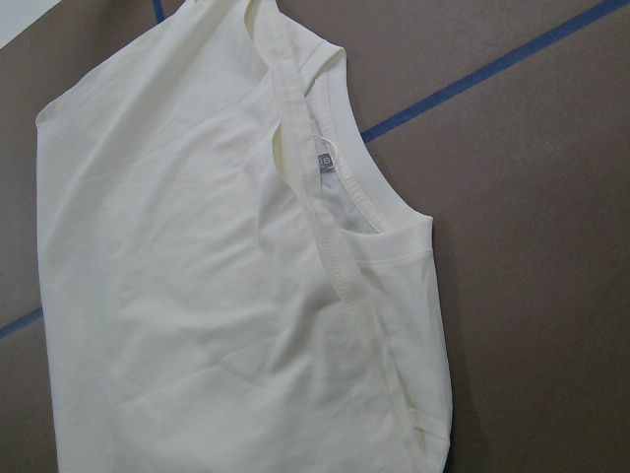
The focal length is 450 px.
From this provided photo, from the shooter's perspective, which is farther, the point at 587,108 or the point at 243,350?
the point at 243,350

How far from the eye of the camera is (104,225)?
435mm

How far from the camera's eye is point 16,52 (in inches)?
23.51

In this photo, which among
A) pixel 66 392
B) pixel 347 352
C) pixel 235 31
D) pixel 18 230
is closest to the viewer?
pixel 347 352

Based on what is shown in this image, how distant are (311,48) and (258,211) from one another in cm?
15.1

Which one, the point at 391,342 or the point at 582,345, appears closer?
the point at 582,345

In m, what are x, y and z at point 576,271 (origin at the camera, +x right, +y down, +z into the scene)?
(0.151, 0.021, 0.264)

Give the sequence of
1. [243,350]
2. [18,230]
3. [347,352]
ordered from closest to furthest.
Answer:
1. [347,352]
2. [243,350]
3. [18,230]

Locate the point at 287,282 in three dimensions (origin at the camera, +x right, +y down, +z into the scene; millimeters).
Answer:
(-20, 34, 328)

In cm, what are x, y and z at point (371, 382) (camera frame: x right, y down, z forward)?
(3.6, 9.5, 29.3)

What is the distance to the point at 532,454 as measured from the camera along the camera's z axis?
0.817 feet

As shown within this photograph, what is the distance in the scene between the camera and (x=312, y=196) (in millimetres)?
340

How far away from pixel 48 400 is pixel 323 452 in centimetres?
26.8

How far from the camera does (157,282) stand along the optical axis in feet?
1.270

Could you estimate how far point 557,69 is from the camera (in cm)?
30.1

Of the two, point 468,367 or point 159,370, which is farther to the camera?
point 159,370

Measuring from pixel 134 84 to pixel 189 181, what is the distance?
15.2 cm

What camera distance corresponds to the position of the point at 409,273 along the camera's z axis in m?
0.301

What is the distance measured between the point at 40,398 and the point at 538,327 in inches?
16.37

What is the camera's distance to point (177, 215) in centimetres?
40.1

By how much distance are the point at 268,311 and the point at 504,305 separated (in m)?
0.161

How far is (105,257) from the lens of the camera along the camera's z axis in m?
0.422

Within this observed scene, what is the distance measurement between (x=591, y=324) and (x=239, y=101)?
1.050 feet
